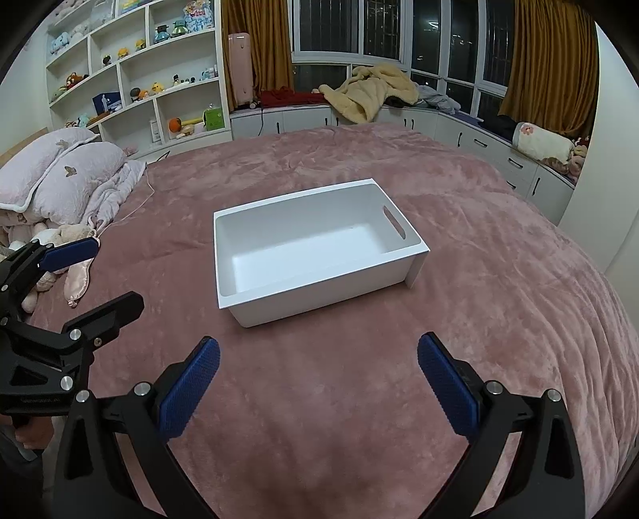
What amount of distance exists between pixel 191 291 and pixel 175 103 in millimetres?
1200

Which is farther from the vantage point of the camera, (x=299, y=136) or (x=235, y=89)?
(x=235, y=89)

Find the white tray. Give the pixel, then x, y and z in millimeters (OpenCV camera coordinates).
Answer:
(279, 303), at (-54, 50, 319)

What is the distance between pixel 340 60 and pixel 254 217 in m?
2.236

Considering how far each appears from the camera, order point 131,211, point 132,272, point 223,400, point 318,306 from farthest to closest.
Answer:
point 131,211, point 132,272, point 318,306, point 223,400

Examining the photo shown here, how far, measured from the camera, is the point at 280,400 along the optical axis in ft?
0.917

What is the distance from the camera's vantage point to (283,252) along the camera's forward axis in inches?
17.69

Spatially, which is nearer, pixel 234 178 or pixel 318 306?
pixel 318 306

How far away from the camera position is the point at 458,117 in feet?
5.324

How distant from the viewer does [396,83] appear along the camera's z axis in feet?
5.290

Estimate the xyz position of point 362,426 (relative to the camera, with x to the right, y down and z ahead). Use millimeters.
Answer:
(52, 198, 250)

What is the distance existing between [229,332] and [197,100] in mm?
1274

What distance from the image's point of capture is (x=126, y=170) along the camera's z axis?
31.16 inches

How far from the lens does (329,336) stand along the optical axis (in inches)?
13.44

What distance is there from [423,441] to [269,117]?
1760 millimetres

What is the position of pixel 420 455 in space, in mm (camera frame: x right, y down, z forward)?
(121, 230, 212)

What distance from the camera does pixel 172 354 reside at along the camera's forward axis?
314mm

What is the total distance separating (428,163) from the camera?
0.642 meters
